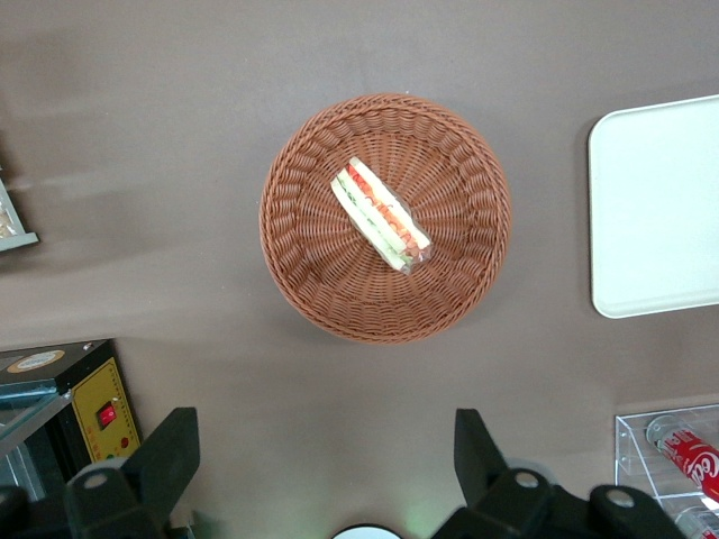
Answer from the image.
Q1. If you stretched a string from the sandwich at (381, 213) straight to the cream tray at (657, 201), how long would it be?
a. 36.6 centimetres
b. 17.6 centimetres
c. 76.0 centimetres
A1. a

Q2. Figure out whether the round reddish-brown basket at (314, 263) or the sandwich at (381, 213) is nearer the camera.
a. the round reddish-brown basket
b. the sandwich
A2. b

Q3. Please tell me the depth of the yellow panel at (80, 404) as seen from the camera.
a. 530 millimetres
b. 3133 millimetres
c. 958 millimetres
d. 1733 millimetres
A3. a

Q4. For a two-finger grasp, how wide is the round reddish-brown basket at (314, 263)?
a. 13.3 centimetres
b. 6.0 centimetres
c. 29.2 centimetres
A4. c

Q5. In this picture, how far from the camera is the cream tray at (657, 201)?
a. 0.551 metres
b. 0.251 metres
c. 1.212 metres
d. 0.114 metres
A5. a

